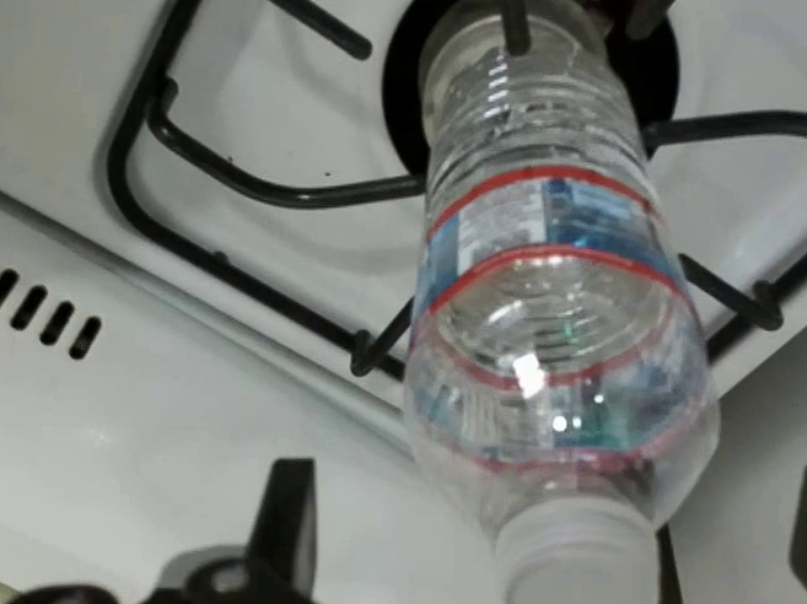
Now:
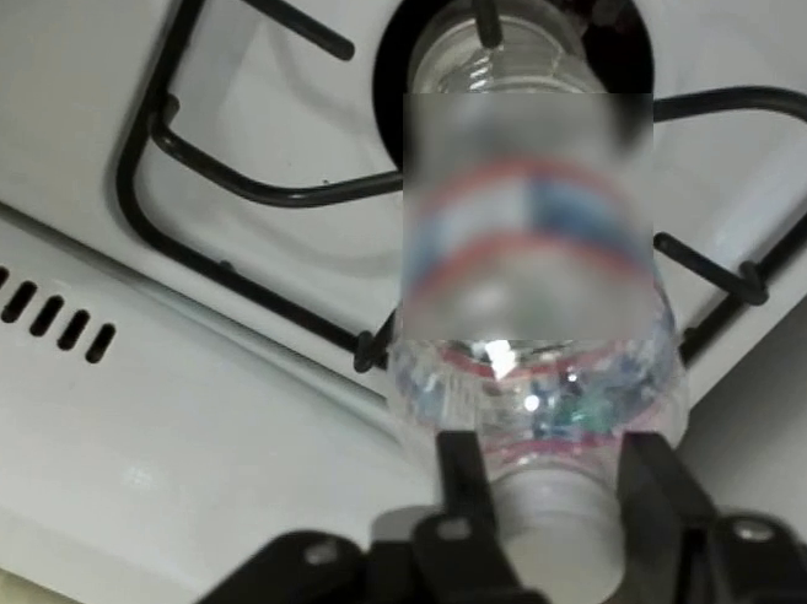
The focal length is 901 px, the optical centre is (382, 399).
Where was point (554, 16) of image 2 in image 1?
[578, 15]
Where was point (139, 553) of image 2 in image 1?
[122, 562]
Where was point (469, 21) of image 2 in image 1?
[490, 19]
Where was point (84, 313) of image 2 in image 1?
[68, 305]
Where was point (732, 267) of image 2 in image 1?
[744, 287]
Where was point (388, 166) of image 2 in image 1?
[397, 162]
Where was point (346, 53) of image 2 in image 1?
[363, 52]
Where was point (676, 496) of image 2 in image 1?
on the gripper
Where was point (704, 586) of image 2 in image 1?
on the gripper
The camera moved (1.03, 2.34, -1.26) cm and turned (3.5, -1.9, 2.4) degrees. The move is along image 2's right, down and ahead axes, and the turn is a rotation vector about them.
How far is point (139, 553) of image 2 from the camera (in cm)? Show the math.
Match in image 1: (122, 562)
Lens distortion: small
With the camera's turn undone = (122, 562) rotated by (-3.5, 1.9, -2.4) degrees = (159, 628)
Parallax in y = 628 - 553 = 75 px
Pixels from centre = 628 - 399 = 229 px
Depth = (focal length * move down - pixels from centre * move ahead) / parallax = (901 * 2.34 - 229 * (-1.26)) / 75 = (2108.34 - (-288.54)) / 75 = 2396.88 / 75 = 32.0 cm
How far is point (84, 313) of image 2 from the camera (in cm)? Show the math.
Match in image 1: (68, 305)
Lens distortion: small
With the camera's turn undone = (68, 305) rotated by (-3.5, 1.9, -2.4) degrees = (100, 373)
Parallax in y = 373 - 313 = 60 px
Pixels from centre = 373 - 399 = -26 px
Depth = (focal length * move down - pixels from centre * move ahead) / parallax = (901 * 2.34 - (-26) * (-1.26)) / 60 = (2108.34 - 32.76) / 60 = 2075.58 / 60 = 34.6 cm
